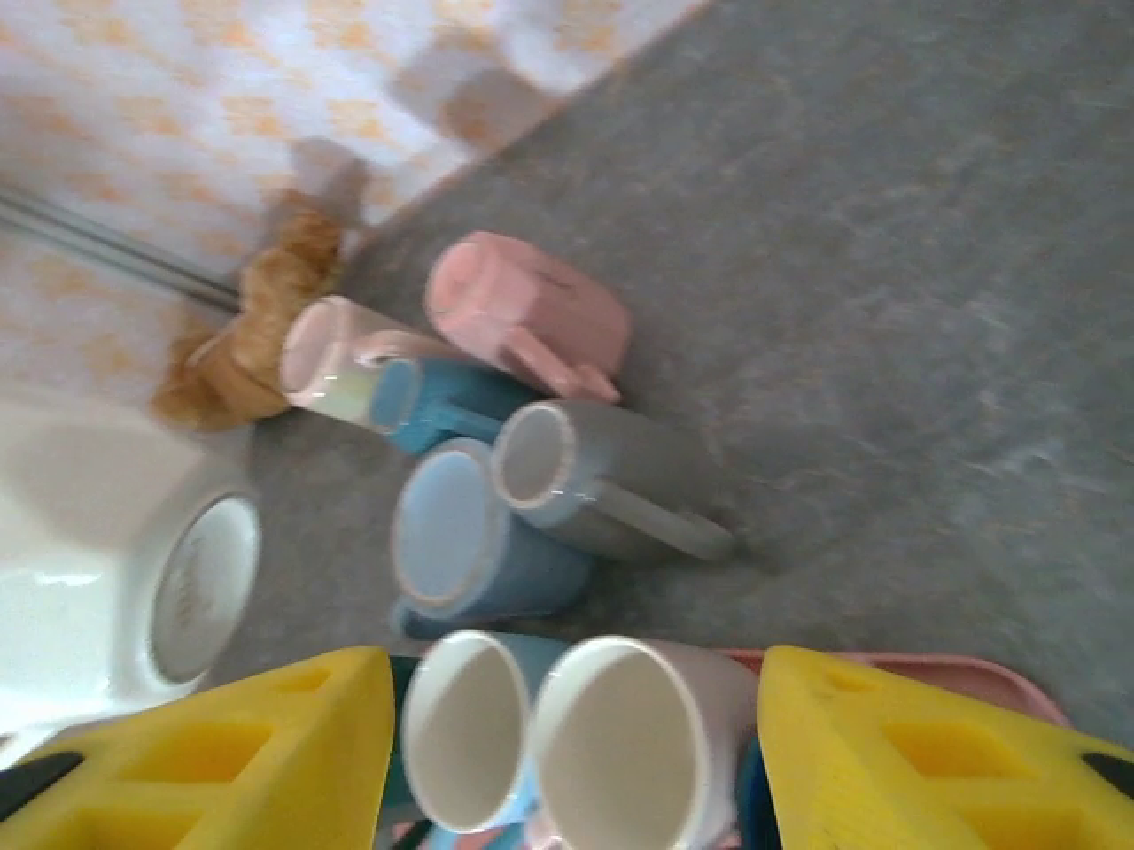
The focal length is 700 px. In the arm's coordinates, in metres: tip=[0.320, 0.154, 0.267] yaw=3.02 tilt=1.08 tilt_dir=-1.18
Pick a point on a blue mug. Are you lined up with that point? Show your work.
Blue mug: pixel (427, 399)
Where the gripper would land, going straight down: (1019, 709)
Gap right in the image ~ -0.248 m
Gap up in the image ~ 0.174 m
Image right, in the arm's axes = (cos(yaw), sin(yaw)) = (cos(3.02), sin(3.02)) = (-0.993, 0.121)
Image up, in the arm's axes = (-sin(yaw), cos(yaw)) = (-0.121, -0.993)
Move = gap right * image right + gap up * image up = -0.248 * (-0.993, 0.121) + 0.174 * (-0.121, -0.993) = (0.225, -0.203) m
Target = tip + move = (0.320, 0.154) + (0.225, -0.203) = (0.545, -0.049) m
Length of the move = sqrt(0.225**2 + (-0.203)**2) = 0.303 m
Lined up (within 0.02 m)? 0.303 >= 0.02, so no
